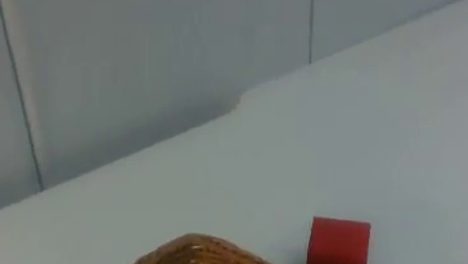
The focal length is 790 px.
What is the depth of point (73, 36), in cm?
81.8
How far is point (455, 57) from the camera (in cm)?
103.7
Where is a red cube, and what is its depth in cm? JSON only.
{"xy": [338, 242], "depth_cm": 67.5}
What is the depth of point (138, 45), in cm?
87.0
